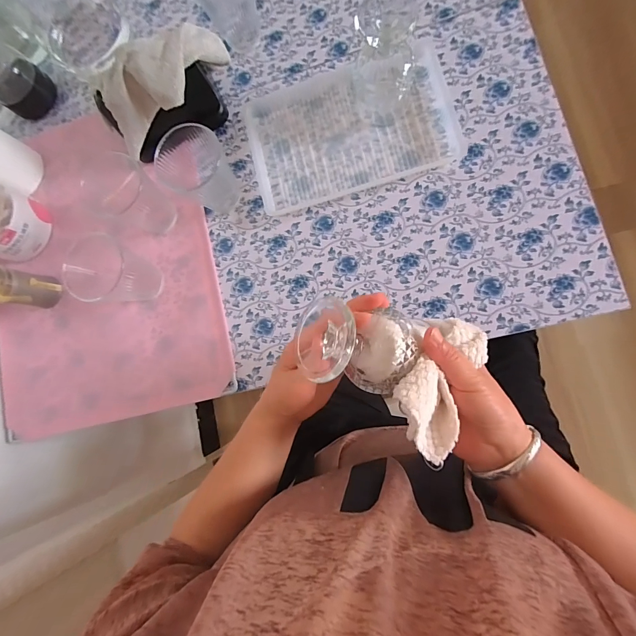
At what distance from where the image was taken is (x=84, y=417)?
0.419 m

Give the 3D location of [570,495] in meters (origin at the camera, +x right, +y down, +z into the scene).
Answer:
(0.179, 0.126, 0.233)

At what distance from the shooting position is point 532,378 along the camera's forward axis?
0.546m

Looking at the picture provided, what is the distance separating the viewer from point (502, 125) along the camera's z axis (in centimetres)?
39.1

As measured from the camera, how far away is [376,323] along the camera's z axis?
249 millimetres

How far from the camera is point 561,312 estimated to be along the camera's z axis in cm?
36.0

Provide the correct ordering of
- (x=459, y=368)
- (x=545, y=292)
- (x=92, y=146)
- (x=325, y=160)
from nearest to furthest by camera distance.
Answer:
(x=459, y=368) < (x=545, y=292) < (x=325, y=160) < (x=92, y=146)

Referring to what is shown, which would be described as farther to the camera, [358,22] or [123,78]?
[358,22]

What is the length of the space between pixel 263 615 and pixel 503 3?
2.097ft

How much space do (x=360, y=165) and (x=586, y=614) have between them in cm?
42.5

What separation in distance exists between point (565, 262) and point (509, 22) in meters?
0.302

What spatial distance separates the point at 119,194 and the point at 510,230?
500mm

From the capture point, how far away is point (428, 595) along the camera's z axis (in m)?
0.177

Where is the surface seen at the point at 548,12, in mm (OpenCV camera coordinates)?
(725, -960, 1036)

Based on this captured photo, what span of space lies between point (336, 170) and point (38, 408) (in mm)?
496

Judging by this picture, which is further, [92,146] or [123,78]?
[92,146]

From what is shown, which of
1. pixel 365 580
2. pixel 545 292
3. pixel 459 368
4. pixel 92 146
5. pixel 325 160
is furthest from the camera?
pixel 92 146

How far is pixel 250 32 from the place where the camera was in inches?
18.10

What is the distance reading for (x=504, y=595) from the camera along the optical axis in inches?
6.38

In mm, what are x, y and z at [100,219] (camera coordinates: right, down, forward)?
(-301, -137, 457)

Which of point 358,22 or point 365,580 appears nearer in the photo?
point 365,580

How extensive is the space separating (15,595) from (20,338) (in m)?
0.300

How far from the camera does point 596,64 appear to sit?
1.030m
